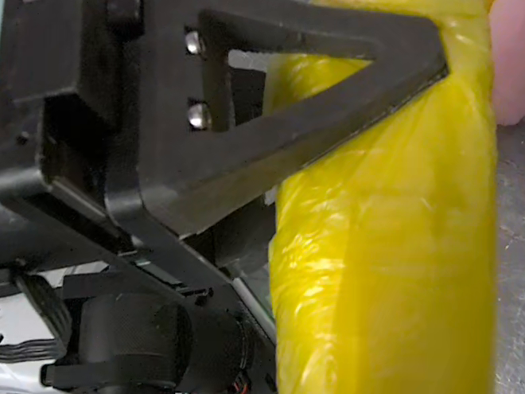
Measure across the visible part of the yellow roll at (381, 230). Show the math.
Actual size ~ 5.2 cm
Edge pixels: (277, 230), (495, 231)
Apparent size = sqrt((495 - 277)**2 + (231 - 230)**2) = 218 px
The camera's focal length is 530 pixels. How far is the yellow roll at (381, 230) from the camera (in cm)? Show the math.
Distance from the camera = focal length * actual size / apparent size = 530 * 5.2 / 218 = 12.6 cm
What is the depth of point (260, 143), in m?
0.125
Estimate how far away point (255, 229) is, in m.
0.157
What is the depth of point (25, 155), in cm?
11.1
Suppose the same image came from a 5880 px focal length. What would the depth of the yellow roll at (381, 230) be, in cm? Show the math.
Distance from the camera = focal length * actual size / apparent size = 5880 * 5.2 / 218 = 140.3 cm
